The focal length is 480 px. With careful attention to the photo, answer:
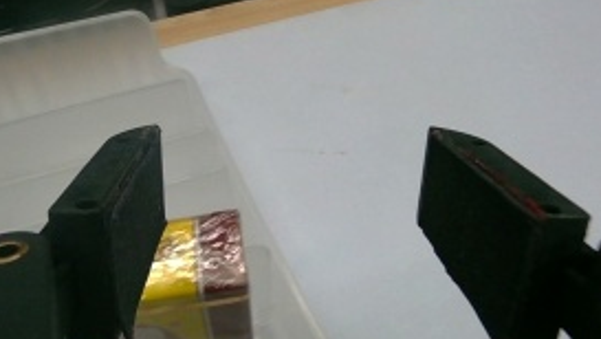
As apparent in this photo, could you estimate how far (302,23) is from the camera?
1.455ft

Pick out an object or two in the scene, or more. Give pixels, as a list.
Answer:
- clear plastic bin [42, 62]

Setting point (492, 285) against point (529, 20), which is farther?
point (529, 20)

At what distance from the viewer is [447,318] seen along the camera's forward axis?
0.247 metres

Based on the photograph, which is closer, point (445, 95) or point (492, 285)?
point (492, 285)

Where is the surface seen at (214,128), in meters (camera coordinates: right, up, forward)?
(-0.048, 0.023, 0.262)

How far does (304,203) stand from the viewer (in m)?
0.293

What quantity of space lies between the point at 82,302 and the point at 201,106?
0.220 metres

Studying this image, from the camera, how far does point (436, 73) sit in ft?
1.276

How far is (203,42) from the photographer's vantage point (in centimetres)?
41.9

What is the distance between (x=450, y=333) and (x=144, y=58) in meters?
0.231

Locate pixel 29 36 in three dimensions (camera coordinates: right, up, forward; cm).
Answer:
(-15.7, 7.7, 25.6)

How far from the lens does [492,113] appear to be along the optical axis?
1.167ft

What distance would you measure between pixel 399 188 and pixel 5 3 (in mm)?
1615

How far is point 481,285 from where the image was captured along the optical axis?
85mm

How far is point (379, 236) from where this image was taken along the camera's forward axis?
0.279 metres

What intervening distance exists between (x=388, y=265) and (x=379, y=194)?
0.050 metres

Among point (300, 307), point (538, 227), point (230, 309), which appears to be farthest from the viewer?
point (300, 307)
